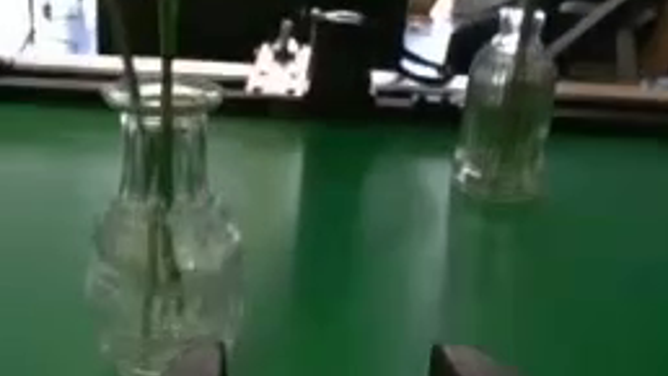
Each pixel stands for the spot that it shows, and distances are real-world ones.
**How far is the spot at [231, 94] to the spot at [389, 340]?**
37.5 cm.

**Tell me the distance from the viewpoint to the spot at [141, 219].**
34.7 cm.

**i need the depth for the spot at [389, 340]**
42.8 cm.

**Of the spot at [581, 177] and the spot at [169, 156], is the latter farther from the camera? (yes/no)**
No.

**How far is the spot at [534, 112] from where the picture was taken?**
59.6 cm.

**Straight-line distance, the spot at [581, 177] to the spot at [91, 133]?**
38.8 cm.

